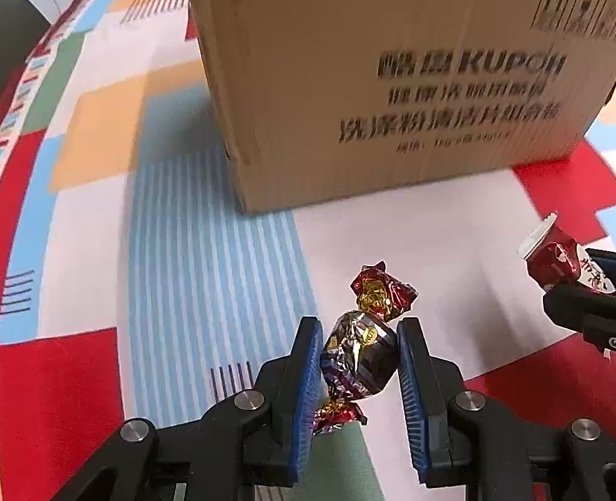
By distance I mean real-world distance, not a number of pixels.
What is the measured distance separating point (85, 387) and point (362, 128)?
19.3 cm

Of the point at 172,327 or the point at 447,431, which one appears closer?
the point at 447,431

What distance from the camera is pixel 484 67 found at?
0.146 metres

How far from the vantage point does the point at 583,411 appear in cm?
14.4

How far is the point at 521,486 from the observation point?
0.050 m

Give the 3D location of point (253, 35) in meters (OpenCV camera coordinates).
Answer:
(-0.021, -0.074, 0.119)

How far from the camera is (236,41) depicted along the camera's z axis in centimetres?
12.0

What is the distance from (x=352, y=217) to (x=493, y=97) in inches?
3.93

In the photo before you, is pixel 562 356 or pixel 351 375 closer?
pixel 351 375

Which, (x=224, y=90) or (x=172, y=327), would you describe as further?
(x=172, y=327)

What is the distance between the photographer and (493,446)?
62 millimetres

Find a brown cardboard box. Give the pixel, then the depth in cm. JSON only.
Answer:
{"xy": [400, 56], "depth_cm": 13.6}

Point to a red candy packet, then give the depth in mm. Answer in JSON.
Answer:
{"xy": [553, 259], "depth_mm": 130}

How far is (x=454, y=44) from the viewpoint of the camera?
5.25 inches

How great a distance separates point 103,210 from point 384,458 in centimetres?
21.8

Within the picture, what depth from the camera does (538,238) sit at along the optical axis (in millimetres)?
140

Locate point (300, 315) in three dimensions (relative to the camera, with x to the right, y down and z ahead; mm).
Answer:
(-4, 31, 185)

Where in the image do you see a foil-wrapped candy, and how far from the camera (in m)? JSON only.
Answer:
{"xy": [359, 350], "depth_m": 0.115}

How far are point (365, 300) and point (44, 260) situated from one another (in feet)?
0.691

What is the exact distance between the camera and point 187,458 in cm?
7.1
